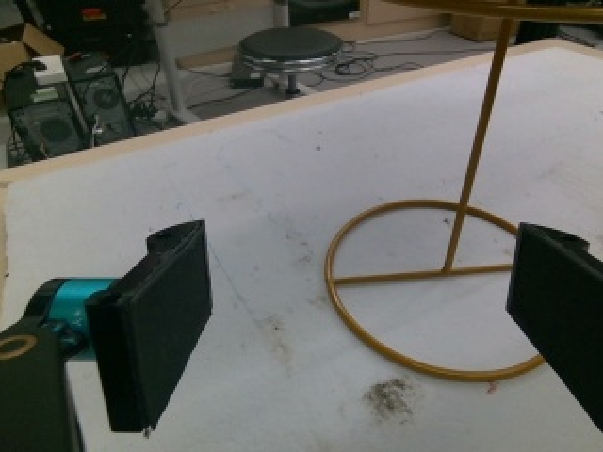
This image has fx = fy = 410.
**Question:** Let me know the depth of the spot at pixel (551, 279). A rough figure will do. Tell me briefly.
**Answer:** 8 centimeters from the camera.

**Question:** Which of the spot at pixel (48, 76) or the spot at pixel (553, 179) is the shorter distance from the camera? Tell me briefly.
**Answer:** the spot at pixel (553, 179)

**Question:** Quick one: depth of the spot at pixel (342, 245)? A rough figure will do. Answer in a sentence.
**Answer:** That's 30 centimeters.

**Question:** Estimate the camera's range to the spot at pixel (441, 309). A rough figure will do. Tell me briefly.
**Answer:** Roughly 26 centimeters.

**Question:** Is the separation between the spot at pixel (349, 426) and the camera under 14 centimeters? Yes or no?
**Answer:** no

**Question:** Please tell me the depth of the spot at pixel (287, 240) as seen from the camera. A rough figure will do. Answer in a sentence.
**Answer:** It's 31 centimeters away.

